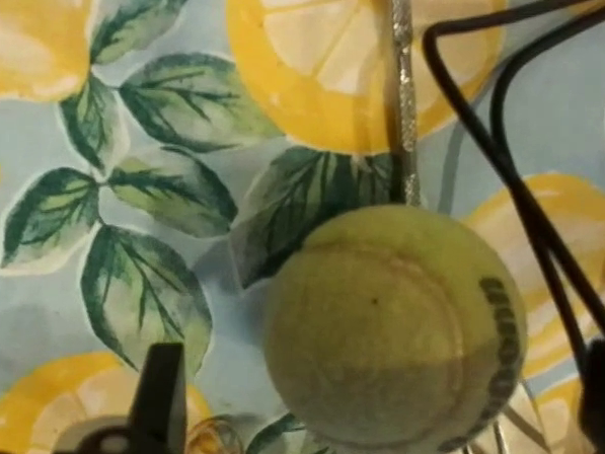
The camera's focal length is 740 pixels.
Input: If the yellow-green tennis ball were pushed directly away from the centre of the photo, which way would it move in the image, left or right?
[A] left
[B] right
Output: B
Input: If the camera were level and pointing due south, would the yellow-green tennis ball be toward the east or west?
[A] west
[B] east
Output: A
